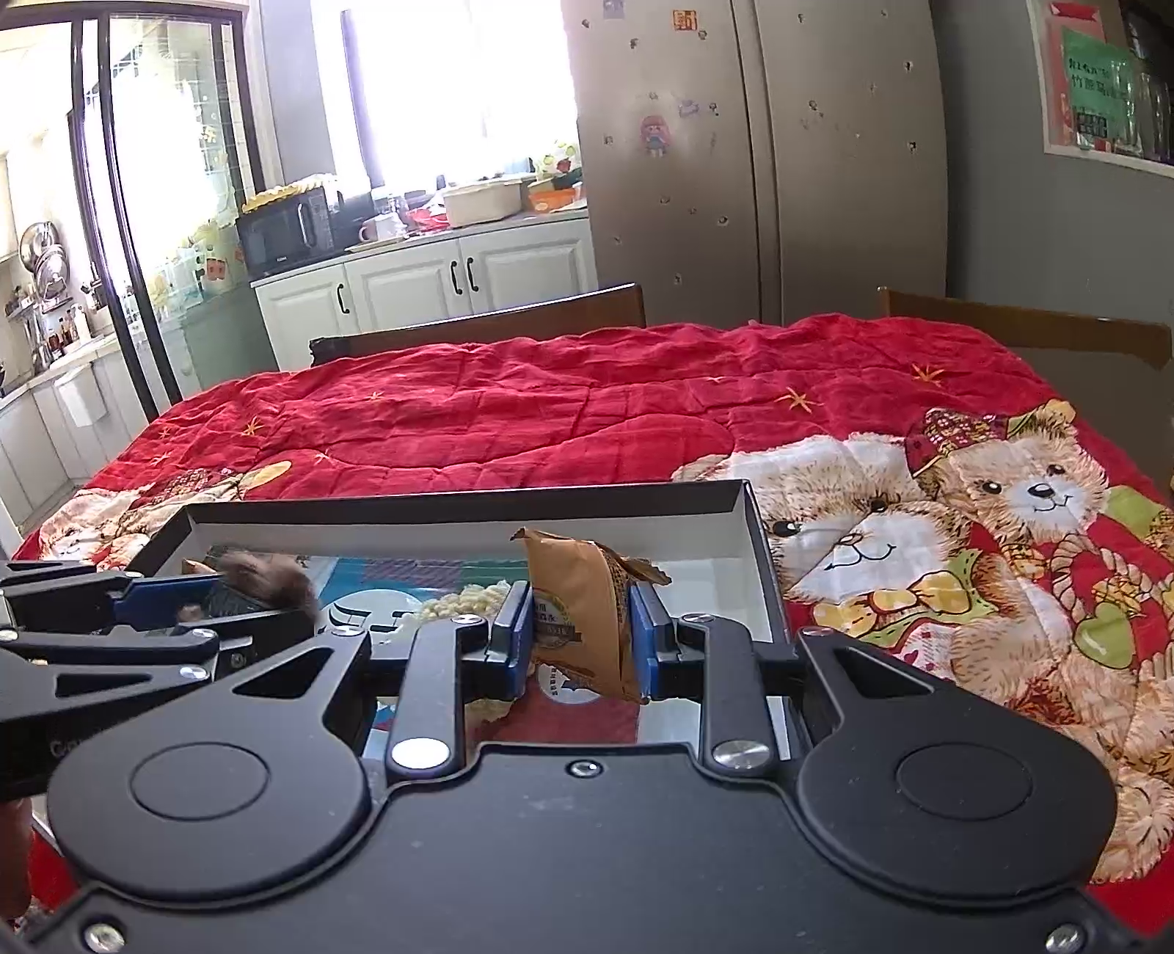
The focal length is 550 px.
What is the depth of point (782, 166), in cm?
106.2
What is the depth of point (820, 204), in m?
1.089
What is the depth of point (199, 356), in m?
1.655
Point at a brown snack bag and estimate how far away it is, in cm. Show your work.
Position in the image: (580, 581)
Opposite edges: (562, 671), (595, 542)
Size in the image = √((595 − 562)² + (671 − 542)²) = 133 px
Physical size ≈ 3.4 cm
Depth = focal length × physical size / size in the image = 550 × 3.4 / 133 = 14.1 cm
